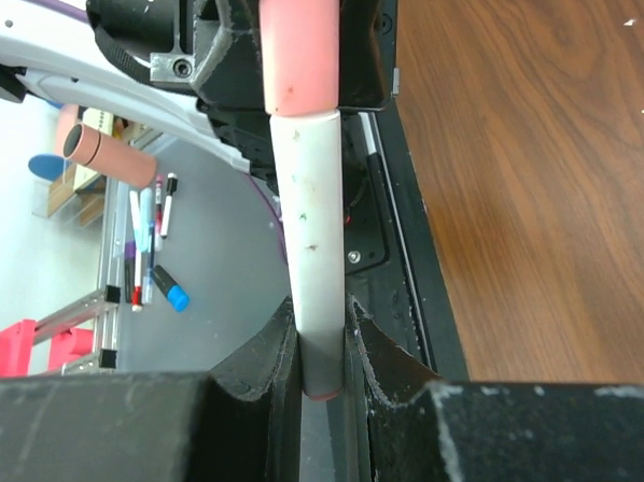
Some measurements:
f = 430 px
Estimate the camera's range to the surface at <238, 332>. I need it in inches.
It's 20.7 inches away.
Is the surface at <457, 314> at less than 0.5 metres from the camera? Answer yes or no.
Yes.
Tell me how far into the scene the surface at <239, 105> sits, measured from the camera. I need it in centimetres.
About 12.2 centimetres from the camera.
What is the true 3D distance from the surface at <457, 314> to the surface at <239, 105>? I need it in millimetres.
Around 314 millimetres.
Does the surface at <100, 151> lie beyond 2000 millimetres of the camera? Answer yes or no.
No.
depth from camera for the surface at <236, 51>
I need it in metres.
Maybe 0.091 metres.
